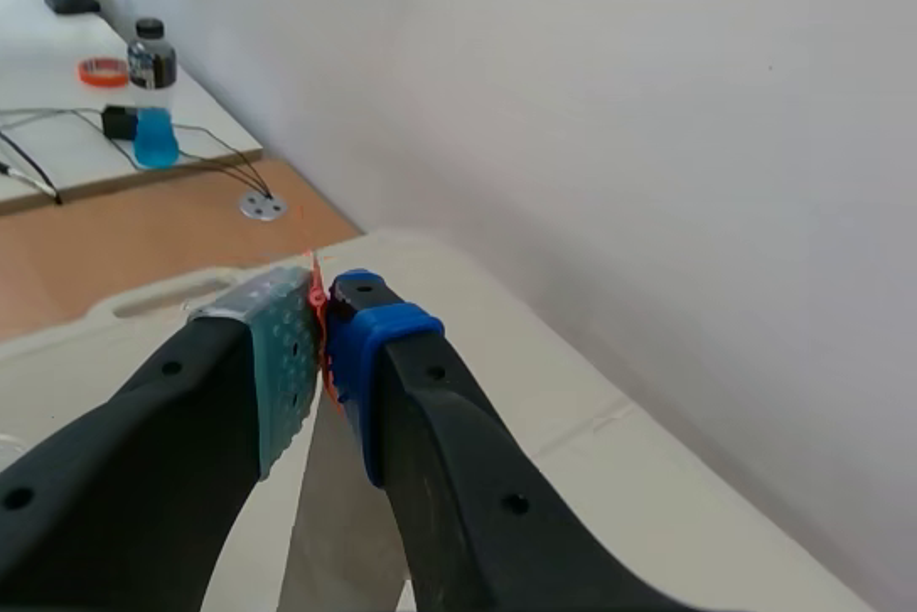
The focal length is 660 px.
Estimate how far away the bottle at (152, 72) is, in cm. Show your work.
Real size ≈ 22.8 cm
Edges: (151, 19), (154, 167)
Size in pixels = sqrt((154 - 151)^2 + (167 - 19)^2) = 148 px
Depth = focal length * real size / size in pixels = 660 * 22.8 / 148 = 101.7 cm
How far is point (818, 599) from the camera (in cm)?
42.8
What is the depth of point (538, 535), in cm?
6.1
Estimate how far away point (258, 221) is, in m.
1.00
